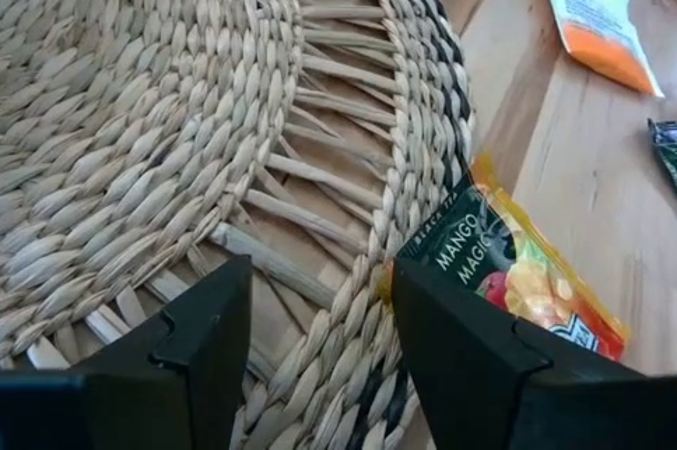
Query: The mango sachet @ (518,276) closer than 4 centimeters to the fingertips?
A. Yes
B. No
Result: B
